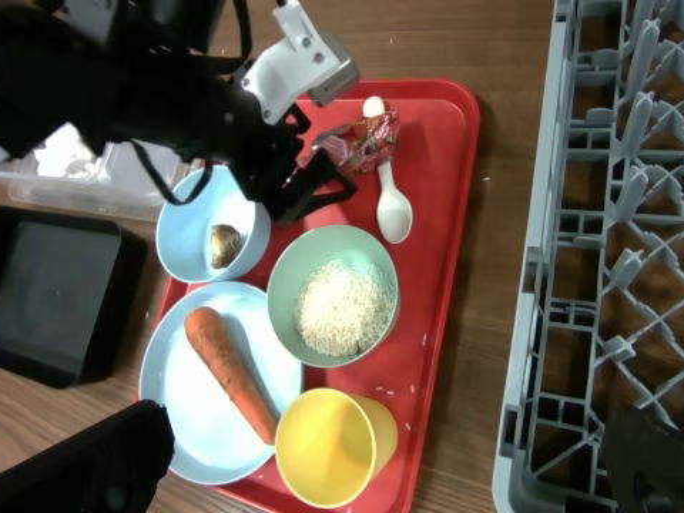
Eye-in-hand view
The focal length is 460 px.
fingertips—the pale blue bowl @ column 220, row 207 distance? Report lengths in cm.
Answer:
42.4 cm
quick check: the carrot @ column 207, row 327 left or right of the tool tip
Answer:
left
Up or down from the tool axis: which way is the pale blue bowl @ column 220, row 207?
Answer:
down
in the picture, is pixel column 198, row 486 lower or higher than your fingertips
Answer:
lower
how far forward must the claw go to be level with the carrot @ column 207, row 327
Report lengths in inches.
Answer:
11.3 in
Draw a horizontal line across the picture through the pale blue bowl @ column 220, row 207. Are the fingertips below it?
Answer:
yes
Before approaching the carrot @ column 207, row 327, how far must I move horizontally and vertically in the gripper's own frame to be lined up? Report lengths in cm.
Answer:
left 16.5 cm, then down 16.6 cm
